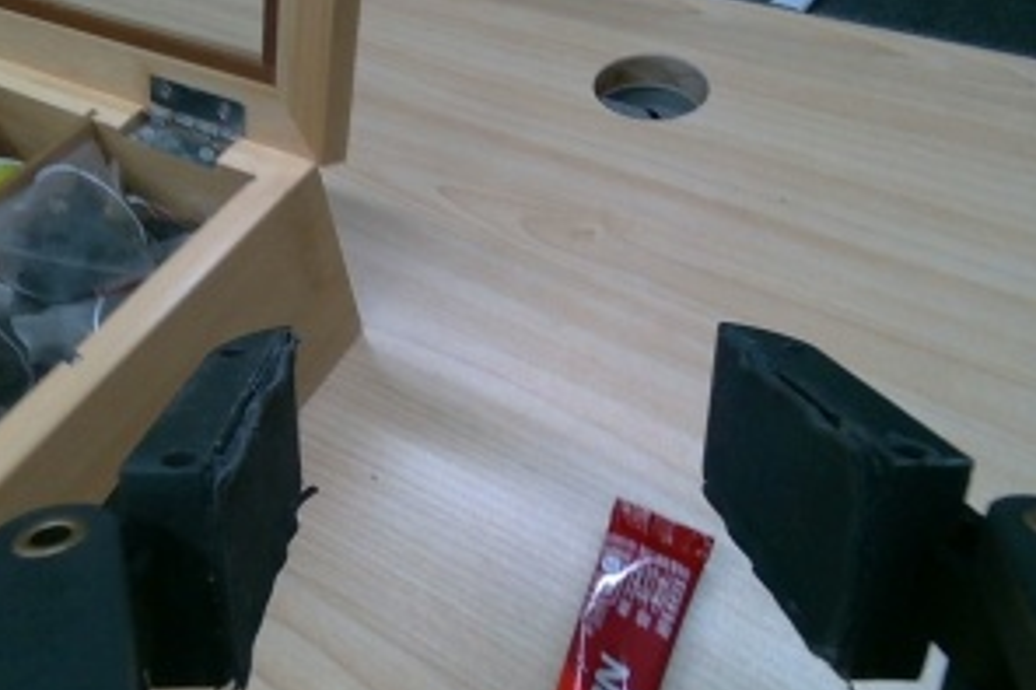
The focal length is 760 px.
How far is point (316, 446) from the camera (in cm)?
23.7
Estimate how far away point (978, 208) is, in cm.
27.4
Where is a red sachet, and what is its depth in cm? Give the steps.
Pixel: (656, 551)
Opposite edges: (578, 620), (671, 650)
Size in pixels = sqrt((671 - 578)^2 + (650 - 620)^2) = 98 px
Physical size: about 2.4 cm
Depth = focal length * physical size / size in pixels = 760 * 2.4 / 98 = 18.6 cm
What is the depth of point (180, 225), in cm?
23.1
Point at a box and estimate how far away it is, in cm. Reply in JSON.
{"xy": [57, 40], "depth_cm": 24.4}
